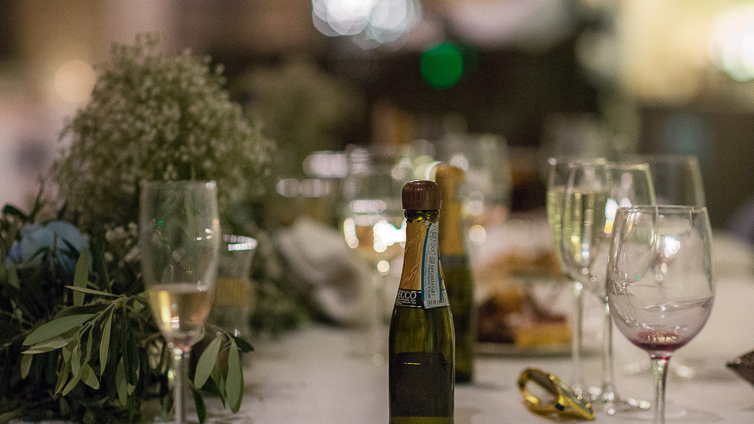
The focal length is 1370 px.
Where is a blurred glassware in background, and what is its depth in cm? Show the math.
Location: (593, 245)
Endpoints: (598, 159), (605, 412)
Size in pixels = sqrt((605 - 598)^2 + (412 - 159)^2) = 253 px
Actual size ≈ 21.5 cm
Distance = focal length * actual size / size in pixels = 1370 * 21.5 / 253 = 116.4 cm
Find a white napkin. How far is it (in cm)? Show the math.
Location: (326, 269)
Endpoints: (291, 225), (364, 319)
Size in pixels = sqrt((364 - 291)^2 + (319 - 225)^2) = 119 px
Actual size ≈ 14.2 cm
Distance = focal length * actual size / size in pixels = 1370 * 14.2 / 119 = 163.5 cm
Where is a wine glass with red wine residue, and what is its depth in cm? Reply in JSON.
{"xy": [660, 307], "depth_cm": 93.1}
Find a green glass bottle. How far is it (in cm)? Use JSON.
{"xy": [421, 333], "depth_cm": 101.1}
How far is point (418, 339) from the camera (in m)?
1.011
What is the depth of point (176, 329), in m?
0.891
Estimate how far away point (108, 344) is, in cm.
102.4
